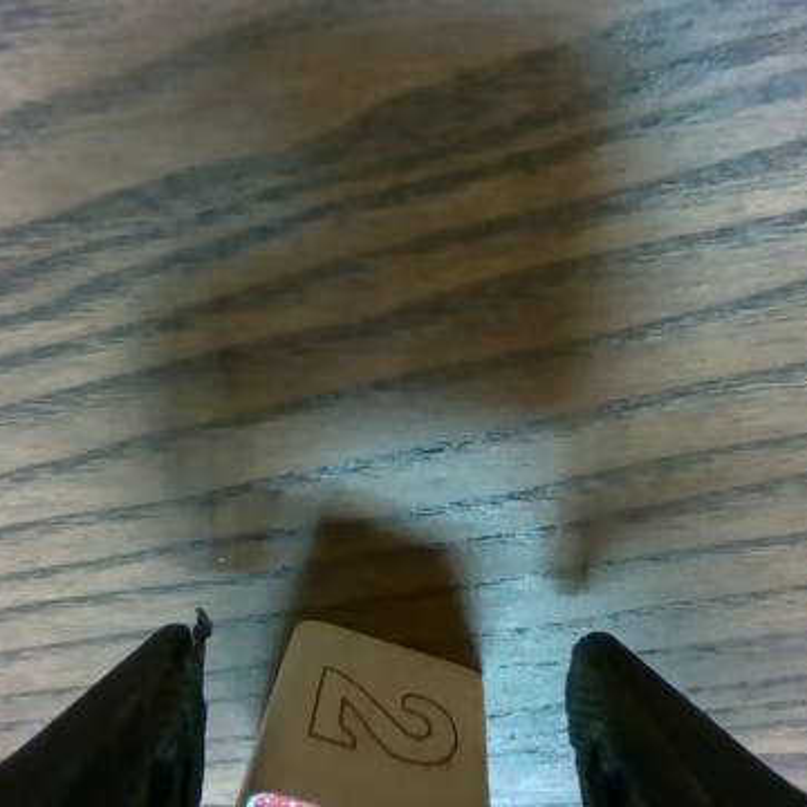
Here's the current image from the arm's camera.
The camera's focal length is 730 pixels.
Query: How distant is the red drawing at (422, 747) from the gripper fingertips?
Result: approx 0.011 m
